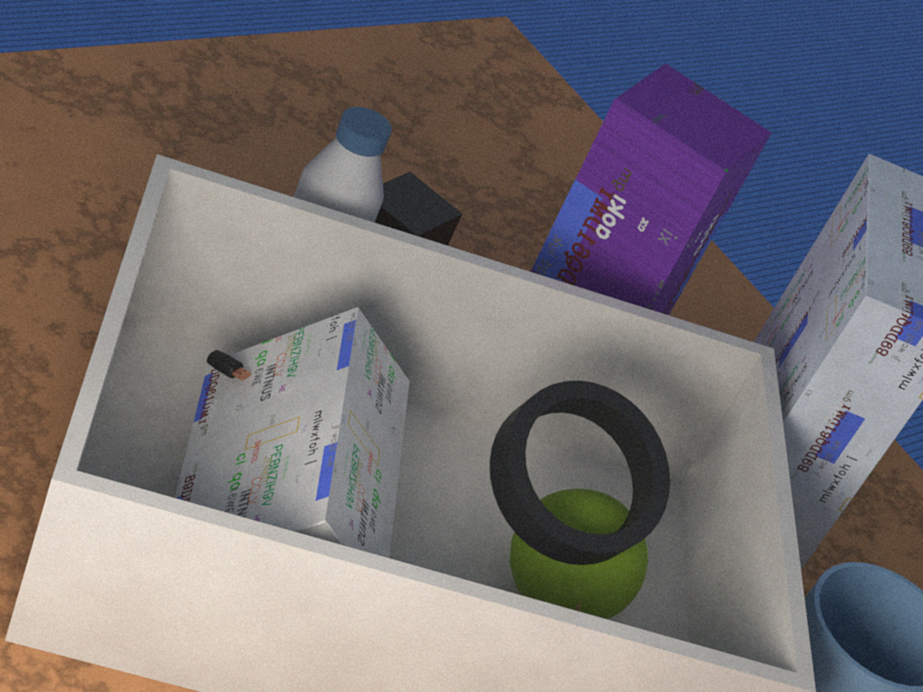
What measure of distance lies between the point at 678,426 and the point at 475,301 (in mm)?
156

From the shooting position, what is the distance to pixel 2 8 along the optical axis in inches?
111.76

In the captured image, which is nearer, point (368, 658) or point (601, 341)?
point (368, 658)

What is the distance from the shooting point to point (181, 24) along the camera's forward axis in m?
2.976

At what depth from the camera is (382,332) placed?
107.2cm

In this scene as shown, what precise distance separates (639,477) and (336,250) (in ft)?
0.713

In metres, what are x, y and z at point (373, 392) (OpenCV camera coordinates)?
(-0.047, 0.025, 0.961)

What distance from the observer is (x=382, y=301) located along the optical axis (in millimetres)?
1057

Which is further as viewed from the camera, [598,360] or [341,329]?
[598,360]

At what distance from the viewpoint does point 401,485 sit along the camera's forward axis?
3.457 ft

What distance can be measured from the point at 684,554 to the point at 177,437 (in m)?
0.315

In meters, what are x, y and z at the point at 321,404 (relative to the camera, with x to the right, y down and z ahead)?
(-0.073, 0.030, 0.929)

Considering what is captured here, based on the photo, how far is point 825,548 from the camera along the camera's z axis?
1148 mm

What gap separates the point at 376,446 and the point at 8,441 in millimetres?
205

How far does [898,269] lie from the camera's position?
1.016 m

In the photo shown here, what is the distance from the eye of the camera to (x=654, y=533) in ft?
3.604

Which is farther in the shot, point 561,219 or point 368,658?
point 561,219
